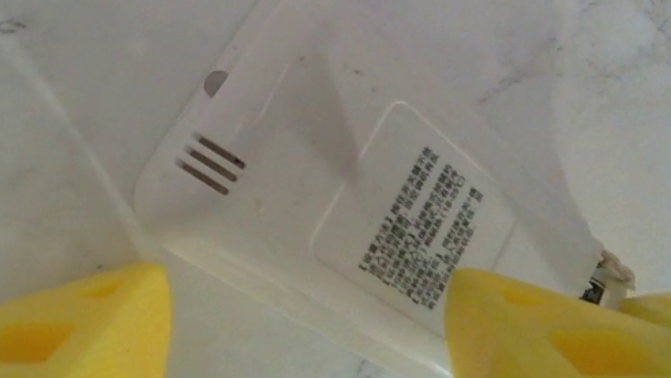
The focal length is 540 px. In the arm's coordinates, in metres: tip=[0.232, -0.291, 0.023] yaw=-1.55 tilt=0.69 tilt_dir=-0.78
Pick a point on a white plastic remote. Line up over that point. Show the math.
White plastic remote: pixel (321, 198)
Spot straight below the gripper: (310, 293)
Offset right in the picture ≈ -0.003 m
Offset up in the picture ≈ 0.019 m
Picture right, in the arm's axes = (cos(yaw), sin(yaw)) = (cos(-1.55), sin(-1.55)) = (0.021, -1.000)
Picture up, in the arm's axes = (-sin(yaw), cos(yaw)) = (1.000, 0.021)
Move = offset right × picture right + offset up × picture up = -0.003 × (0.021, -1.000) + 0.019 × (1.000, 0.021) = (0.019, 0.003) m
New position = tip + move = (0.232, -0.291) + (0.019, 0.003) = (0.251, -0.288) m
Distance to move = √(0.019² + 0.003²) = 0.019 m
Lined up before the move (within 0.02 m)? 0.019 < 0.02, so yes
